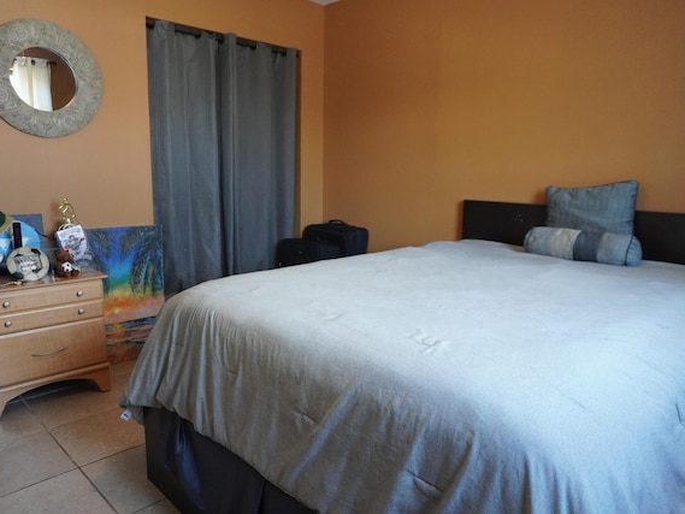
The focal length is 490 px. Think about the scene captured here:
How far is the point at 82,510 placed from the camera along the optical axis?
1.72 meters

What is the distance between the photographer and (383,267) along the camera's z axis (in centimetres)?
218

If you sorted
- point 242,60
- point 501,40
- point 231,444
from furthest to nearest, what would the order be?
point 242,60
point 501,40
point 231,444

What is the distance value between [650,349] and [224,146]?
295 centimetres

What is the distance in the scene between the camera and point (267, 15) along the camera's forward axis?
11.8 feet

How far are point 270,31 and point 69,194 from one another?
1.86 meters

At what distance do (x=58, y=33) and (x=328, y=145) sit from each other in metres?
2.07

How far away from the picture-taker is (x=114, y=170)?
296 centimetres

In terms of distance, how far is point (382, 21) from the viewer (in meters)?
3.57

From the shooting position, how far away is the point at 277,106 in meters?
3.79

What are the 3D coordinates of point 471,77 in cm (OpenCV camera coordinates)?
(82, -114, 312)

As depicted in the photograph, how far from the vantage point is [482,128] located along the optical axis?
3.10 metres

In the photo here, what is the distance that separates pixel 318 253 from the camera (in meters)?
3.55

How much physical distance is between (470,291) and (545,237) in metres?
1.03

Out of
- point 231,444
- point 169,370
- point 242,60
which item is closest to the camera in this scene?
point 231,444

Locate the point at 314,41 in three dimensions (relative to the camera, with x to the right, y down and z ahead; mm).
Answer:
(-225, -1744, 3953)

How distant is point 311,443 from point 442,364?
0.36m

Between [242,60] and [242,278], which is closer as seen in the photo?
[242,278]

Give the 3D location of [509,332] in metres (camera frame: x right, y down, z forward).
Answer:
(0.44, 0.20, 1.28)

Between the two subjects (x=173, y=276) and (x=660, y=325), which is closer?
(x=660, y=325)

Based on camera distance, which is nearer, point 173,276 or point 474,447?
point 474,447

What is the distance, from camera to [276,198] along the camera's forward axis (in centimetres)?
388

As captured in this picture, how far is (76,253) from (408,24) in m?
2.61
